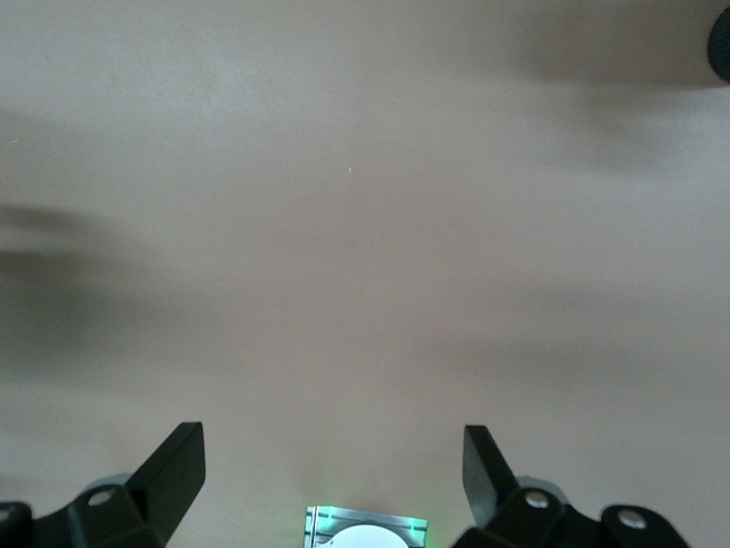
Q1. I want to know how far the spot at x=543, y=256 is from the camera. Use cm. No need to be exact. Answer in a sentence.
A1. The depth of the spot at x=543, y=256 is 58 centimetres.

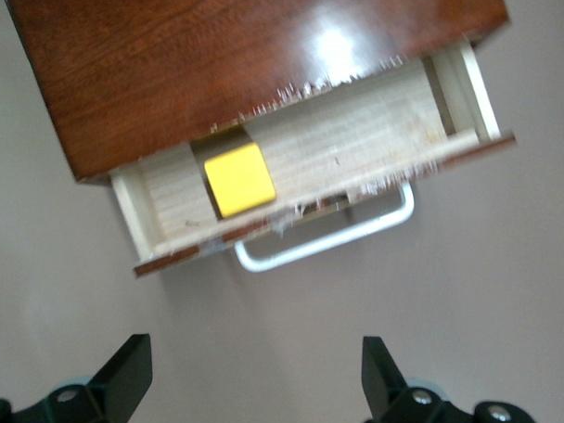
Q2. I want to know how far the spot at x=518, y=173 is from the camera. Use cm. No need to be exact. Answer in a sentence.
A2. The depth of the spot at x=518, y=173 is 47 centimetres.

